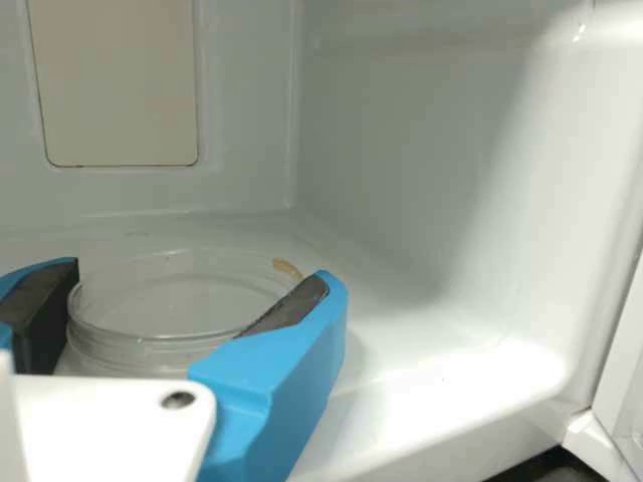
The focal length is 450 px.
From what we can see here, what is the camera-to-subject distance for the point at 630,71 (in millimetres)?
157

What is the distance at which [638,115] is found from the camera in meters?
0.156
